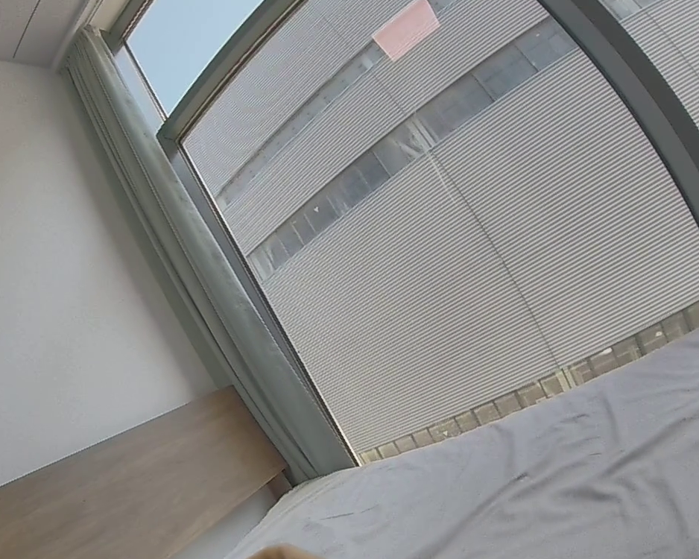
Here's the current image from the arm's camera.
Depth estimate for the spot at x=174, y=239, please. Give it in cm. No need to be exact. Somewhere near 143 centimeters.
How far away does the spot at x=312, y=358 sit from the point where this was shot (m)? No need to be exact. Somewhere near 1.42 meters.
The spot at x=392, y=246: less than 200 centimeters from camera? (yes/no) yes
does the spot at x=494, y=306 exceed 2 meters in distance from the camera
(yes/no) no
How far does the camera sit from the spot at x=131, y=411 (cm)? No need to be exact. Somewhere near 110 centimeters.
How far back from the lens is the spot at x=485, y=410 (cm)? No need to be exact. Estimated at 115 centimeters.
